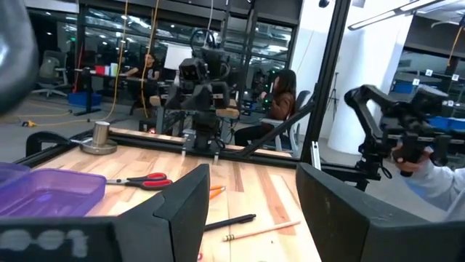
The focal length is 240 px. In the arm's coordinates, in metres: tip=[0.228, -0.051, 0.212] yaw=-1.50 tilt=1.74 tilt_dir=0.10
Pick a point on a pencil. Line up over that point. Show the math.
Pencil: at (231, 236)
Going straight down, the gripper lands: below the image
Offset right in the image ≈ 0.025 m
Offset up in the image ≈ 0.270 m
Image right, in the arm's axes = (cos(yaw), sin(yaw)) = (cos(-1.50), sin(-1.50)) = (0.071, -0.997)
Image up, in the arm's axes = (-sin(yaw), cos(yaw)) = (0.997, 0.071)
Move = offset right × image right + offset up × image up = 0.025 × (0.071, -0.997) + 0.270 × (0.997, 0.071) = (0.271, -0.006) m
Target = tip + move = (0.228, -0.051) + (0.271, -0.006) = (0.499, -0.057) m
Distance to move = √(0.271² + (-0.006)²) = 0.271 m
Lined up before moving (within 0.02 m)? 0.271 ≥ 0.02, so no
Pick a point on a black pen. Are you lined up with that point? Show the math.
Black pen: at (245, 218)
Going straight down, the gripper lands: below the image
Offset right in the image ≈ 0.053 m
Offset up in the image ≈ 0.328 m
Image right, in the arm's axes = (cos(yaw), sin(yaw)) = (cos(-1.50), sin(-1.50)) = (0.071, -0.997)
Image up, in the arm's axes = (-sin(yaw), cos(yaw)) = (0.997, 0.071)
Move = offset right × image right + offset up × image up = 0.053 × (0.071, -0.997) + 0.328 × (0.997, 0.071) = (0.331, -0.030) m
Target = tip + move = (0.228, -0.051) + (0.331, -0.030) = (0.559, -0.081) m
Distance to move = √(0.331² + (-0.030)²) = 0.332 m
Lined up (within 0.02 m)? 0.332 ≥ 0.02, so no
